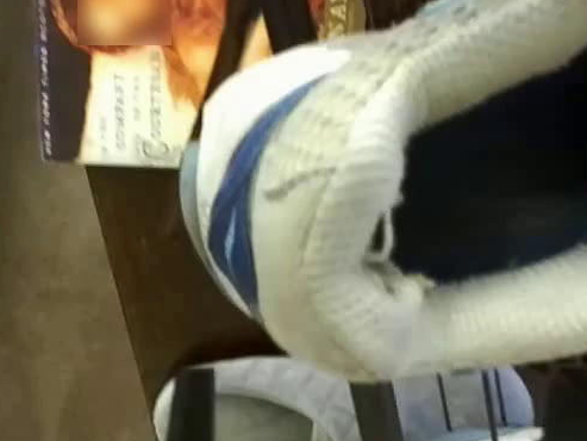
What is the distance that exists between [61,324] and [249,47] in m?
1.00

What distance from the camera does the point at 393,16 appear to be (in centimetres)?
56.9

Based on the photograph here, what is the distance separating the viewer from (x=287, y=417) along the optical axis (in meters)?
0.61

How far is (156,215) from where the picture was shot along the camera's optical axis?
602 millimetres

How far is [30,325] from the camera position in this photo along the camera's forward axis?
4.737ft

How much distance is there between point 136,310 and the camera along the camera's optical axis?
2.032ft

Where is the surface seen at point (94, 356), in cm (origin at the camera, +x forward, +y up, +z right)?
(145.8, -23.3, -34.0)

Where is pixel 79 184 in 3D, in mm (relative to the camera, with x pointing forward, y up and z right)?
(1393, 58, -345)

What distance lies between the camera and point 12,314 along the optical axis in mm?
1437

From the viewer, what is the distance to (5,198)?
1.39m

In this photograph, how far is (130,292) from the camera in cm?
61.6

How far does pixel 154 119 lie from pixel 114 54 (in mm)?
47

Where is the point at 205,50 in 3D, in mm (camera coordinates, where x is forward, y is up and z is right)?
(554, 105, -56)

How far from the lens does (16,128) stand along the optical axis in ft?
4.49

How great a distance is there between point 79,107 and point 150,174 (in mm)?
66
